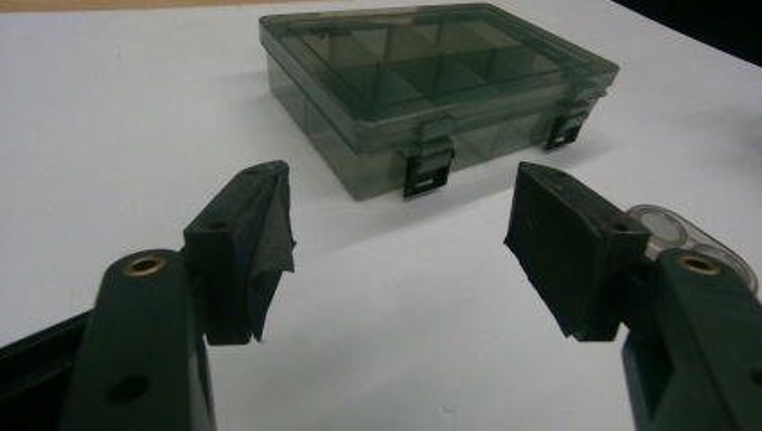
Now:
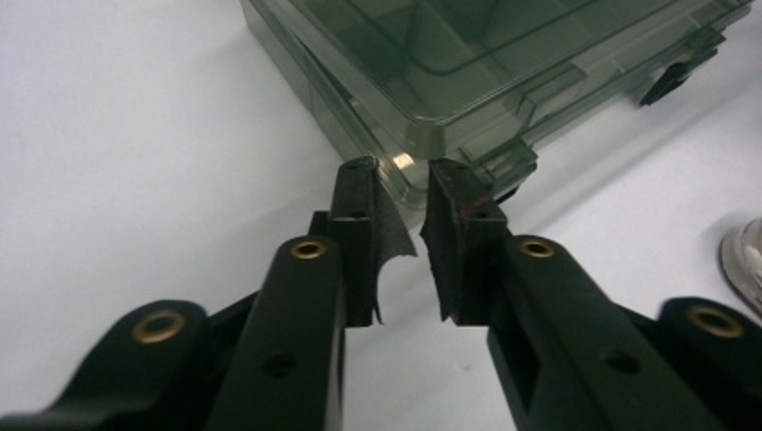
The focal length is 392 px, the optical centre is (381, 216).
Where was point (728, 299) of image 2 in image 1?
hidden
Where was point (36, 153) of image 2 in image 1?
[114, 135]
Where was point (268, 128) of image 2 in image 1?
[273, 138]
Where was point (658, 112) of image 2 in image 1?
[561, 158]
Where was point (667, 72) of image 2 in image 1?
[555, 123]
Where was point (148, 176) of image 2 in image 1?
[184, 154]
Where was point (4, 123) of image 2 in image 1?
[99, 120]
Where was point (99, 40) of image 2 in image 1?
[172, 88]
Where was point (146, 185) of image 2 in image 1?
[181, 158]
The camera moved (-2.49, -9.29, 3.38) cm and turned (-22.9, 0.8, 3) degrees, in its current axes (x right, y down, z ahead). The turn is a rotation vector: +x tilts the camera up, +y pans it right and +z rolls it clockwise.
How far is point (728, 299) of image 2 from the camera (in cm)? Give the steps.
Match in image 1: hidden, so can't triangulate
Depth ≈ 16.0 cm
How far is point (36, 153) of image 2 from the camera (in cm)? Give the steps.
Match in image 1: (114, 135)
Lens distortion: small
Corrected for the turn = (114, 135) rotated by (22.9, -0.8, -3) degrees = (47, -37)
Parallax in y = -37 - 153 = -190 px
Pixels from centre = -37 - 216 = -253 px
Depth = (focal length × move down - pixels from centre × move ahead) / parallax = (392 × (-9.29) - (-253) × 3.38) / (-190) = (-3641.68 - (-855.14)) / (-190) = -2786.54 / (-190) = 14.7 cm
